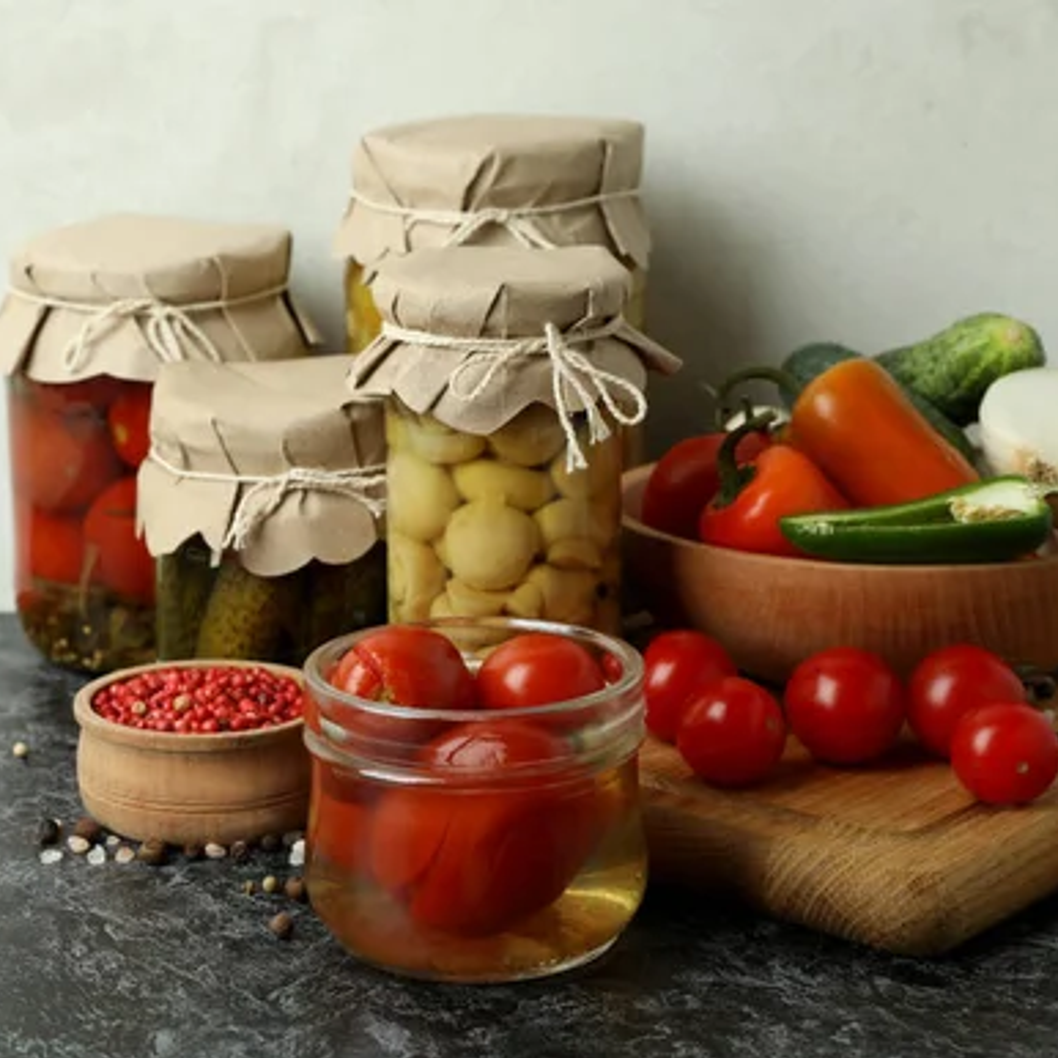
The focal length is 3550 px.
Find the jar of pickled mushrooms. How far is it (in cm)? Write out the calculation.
Pixel: (505, 428)
Edges: (505, 250), (508, 615)
Size in the image = √((508 - 505)² + (615 - 250)²) = 365 px
Physical size ≈ 11.3 cm
Distance from the camera = focal length × physical size / size in the image = 3550 × 11.3 / 365 = 109.9 cm
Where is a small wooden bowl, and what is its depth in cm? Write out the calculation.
Pixel: (190, 774)
Edges: (75, 763), (308, 785)
Size in the image = √((308 - 75)² + (785 - 763)²) = 234 px
Physical size ≈ 7.3 cm
Distance from the camera = focal length × physical size / size in the image = 3550 × 7.3 / 234 = 110.7 cm
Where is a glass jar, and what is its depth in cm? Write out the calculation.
Pixel: (475, 826)
Edges: (308, 831), (640, 820)
Size in the image = √((640 - 308)² + (831 - 820)²) = 332 px
Physical size ≈ 9.4 cm
Distance from the camera = focal length × physical size / size in the image = 3550 × 9.4 / 332 = 100.5 cm
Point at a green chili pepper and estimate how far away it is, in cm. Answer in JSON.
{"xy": [938, 524], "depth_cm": 113.0}
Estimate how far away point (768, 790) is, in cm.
108.6
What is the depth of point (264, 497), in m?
1.160
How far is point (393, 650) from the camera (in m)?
1.019
